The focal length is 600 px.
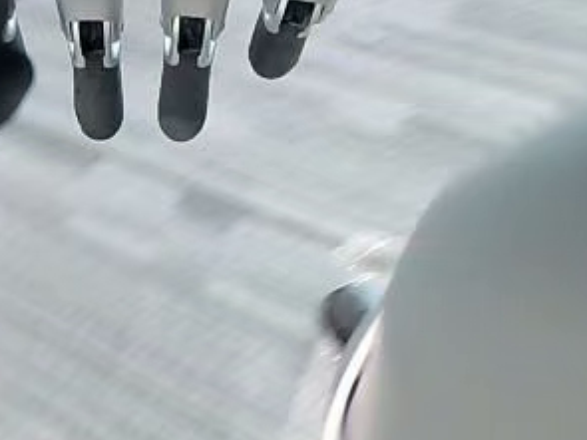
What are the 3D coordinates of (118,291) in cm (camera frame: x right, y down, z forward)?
(-17.5, 7.4, 59.9)

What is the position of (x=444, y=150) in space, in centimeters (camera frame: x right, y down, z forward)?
(12.9, -6.3, 57.9)

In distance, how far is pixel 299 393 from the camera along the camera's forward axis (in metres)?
0.561

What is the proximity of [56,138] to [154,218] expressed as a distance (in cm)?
15.3

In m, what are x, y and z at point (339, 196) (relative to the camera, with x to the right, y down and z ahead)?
(0.040, -0.023, 0.585)

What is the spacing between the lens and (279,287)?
0.579 metres

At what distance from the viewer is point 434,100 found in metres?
0.588

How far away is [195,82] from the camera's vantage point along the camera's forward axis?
0.165 metres

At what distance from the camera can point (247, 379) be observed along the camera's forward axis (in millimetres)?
569

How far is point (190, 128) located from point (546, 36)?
1.591 ft

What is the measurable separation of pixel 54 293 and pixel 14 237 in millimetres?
82

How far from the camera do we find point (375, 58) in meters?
0.601

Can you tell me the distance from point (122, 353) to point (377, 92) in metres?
0.351

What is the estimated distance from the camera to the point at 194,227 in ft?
1.965

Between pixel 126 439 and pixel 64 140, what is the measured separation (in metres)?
0.315

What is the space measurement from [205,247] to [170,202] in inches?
2.39

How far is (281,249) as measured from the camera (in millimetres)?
584

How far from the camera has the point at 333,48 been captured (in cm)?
60.8
